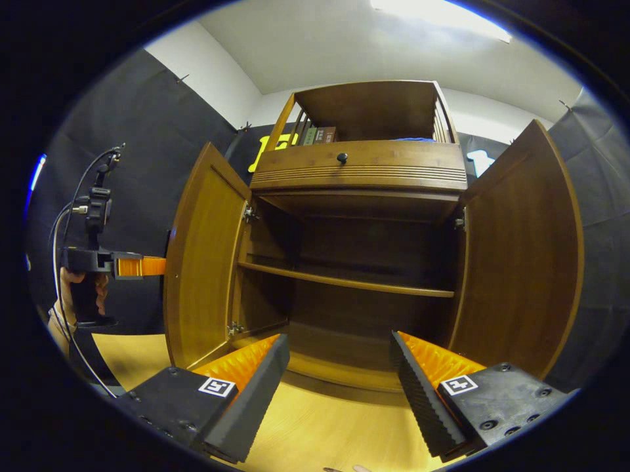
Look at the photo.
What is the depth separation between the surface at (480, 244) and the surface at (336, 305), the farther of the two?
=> 17.1 inches farther.
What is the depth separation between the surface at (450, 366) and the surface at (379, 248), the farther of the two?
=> 21.0 inches farther.
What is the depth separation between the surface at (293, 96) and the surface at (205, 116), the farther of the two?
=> 5.6 inches farther.
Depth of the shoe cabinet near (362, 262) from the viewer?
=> Roughly 24.3 inches from the viewpoint.
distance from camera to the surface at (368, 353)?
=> Roughly 20.9 inches.
